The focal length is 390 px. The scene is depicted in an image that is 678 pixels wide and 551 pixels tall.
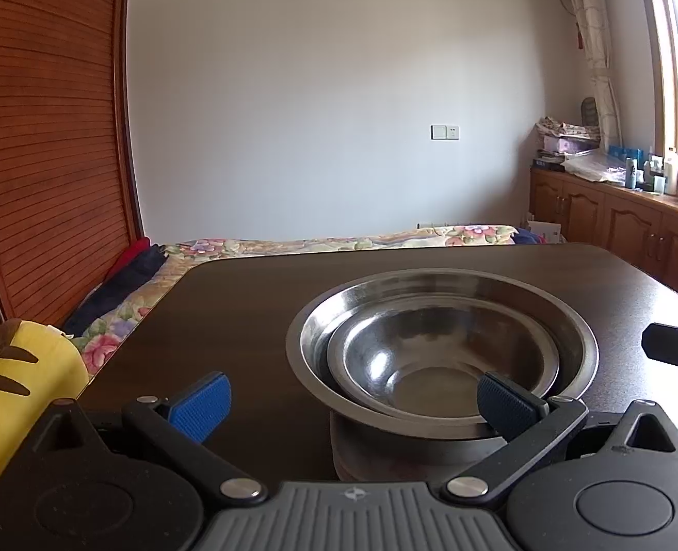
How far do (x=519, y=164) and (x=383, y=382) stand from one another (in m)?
2.32

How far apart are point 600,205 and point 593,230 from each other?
0.461 ft

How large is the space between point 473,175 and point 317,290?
2.00 metres

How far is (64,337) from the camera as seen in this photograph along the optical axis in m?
0.55

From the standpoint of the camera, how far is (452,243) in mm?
1428

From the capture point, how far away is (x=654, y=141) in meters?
1.39

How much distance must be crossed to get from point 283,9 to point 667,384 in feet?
7.58

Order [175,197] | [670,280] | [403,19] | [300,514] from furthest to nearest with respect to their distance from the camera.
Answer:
[175,197] → [403,19] → [670,280] → [300,514]

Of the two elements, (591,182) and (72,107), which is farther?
(591,182)

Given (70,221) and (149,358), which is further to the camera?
(70,221)

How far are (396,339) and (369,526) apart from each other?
19.9 cm

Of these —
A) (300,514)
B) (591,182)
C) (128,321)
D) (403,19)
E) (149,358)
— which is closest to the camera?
(300,514)

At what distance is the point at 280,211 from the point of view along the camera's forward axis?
221.1 cm

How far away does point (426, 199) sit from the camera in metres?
2.21

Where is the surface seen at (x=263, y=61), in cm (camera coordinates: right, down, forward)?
(-43.4, -120.1, 189.4)

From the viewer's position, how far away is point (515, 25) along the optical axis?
1817 mm

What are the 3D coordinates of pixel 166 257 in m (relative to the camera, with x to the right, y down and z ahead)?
(-0.613, -0.066, 1.273)

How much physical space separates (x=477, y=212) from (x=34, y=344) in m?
2.27

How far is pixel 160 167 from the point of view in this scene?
2076mm

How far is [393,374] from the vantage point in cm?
23.8

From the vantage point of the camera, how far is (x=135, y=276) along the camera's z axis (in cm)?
105.4

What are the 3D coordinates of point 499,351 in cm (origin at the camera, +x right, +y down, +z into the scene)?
(10.4, 4.9, 23.1)

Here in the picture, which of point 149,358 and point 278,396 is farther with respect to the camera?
point 149,358
